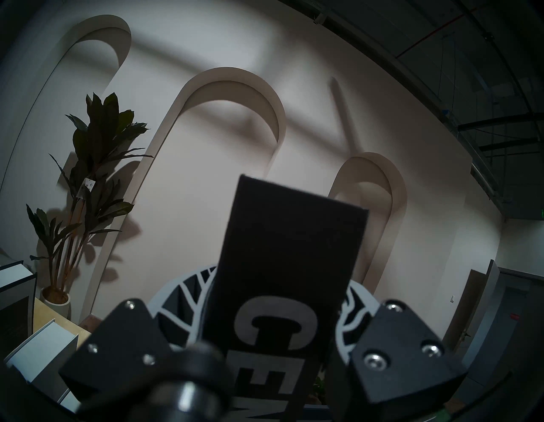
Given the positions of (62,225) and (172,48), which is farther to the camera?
(172,48)

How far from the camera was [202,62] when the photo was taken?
1.34 m

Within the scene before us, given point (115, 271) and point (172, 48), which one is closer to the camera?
point (172, 48)

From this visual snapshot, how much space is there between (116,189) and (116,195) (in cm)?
5.1

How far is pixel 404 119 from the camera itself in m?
1.74

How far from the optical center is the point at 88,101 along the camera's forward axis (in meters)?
0.93

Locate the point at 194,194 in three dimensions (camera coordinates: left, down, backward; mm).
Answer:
(540, -112, -1542)

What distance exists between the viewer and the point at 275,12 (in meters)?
1.45

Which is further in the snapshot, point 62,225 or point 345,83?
point 345,83

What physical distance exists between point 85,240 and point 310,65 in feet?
6.83

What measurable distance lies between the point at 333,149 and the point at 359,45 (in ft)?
3.64

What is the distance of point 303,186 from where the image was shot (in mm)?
1527

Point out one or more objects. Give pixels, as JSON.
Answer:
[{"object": "tall black book", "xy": [288, 250]}]

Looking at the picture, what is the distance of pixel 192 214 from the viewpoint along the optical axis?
154.1 centimetres

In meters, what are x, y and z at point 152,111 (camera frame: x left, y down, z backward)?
(0.755, -0.649, -1.277)

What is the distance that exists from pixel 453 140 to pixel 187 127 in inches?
106.48

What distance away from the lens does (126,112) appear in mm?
973

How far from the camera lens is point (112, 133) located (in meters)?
1.01
